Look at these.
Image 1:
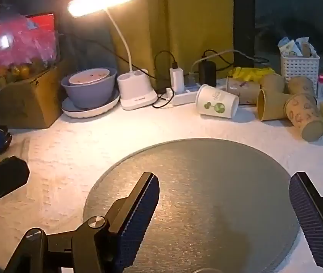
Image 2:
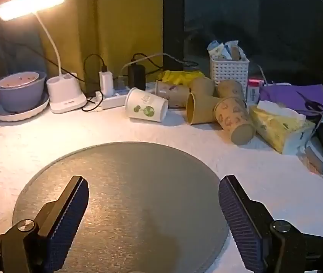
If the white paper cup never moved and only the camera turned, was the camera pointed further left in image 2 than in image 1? no
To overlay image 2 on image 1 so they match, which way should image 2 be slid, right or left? right
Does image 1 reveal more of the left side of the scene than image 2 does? yes
